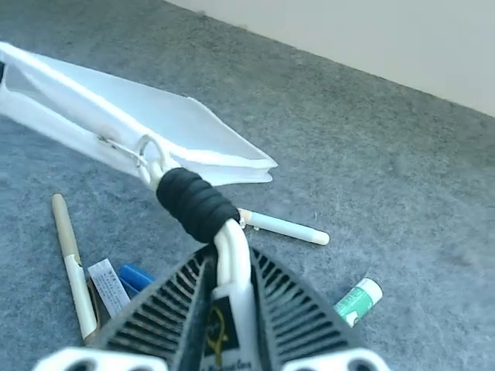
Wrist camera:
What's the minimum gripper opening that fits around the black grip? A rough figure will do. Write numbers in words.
Seventeen millimetres.

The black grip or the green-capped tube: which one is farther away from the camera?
The green-capped tube.

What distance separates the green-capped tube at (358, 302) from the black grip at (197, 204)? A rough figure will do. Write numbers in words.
One hundred ninety-three millimetres.

